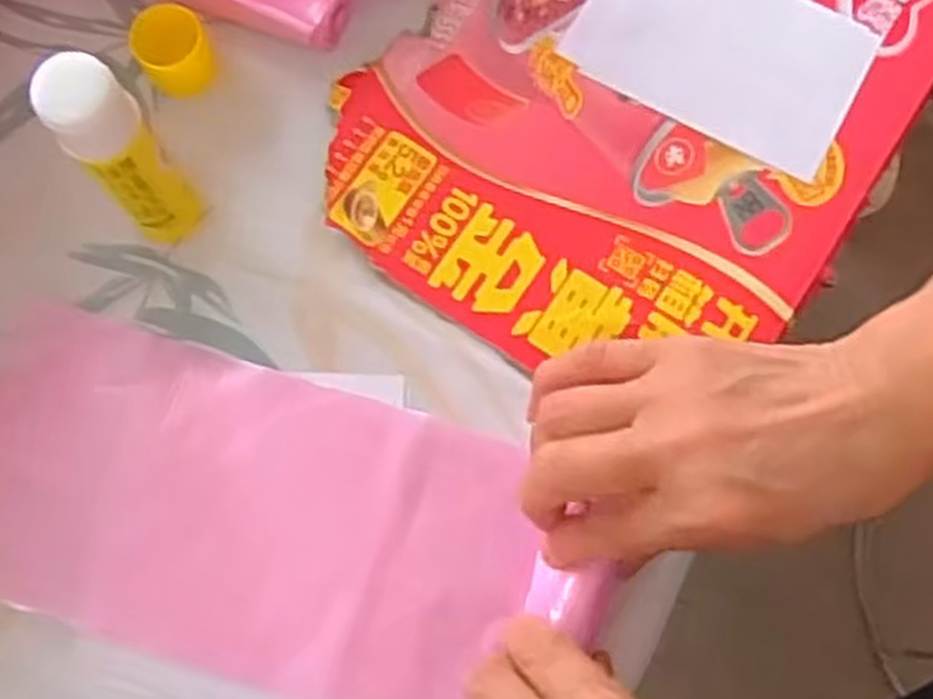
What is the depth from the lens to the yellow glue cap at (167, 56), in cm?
43.5
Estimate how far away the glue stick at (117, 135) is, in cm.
37.6
